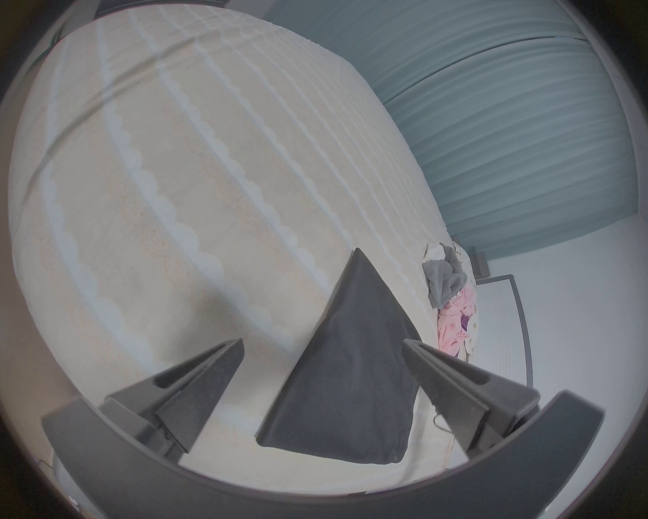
Q1. Tell me the distance from the viewpoint to the point at (450, 181). Tell me briefly.
A1. 116.2 centimeters, roughly.

Q2. camera to the point at (185, 314) distance pls
Tell me briefly.
A2. The camera is 9.9 centimeters from the point at (185, 314).

Q3. What's the camera depth reading for the point at (297, 392)? Tell me briefly.
A3. The depth is 13.0 centimeters.

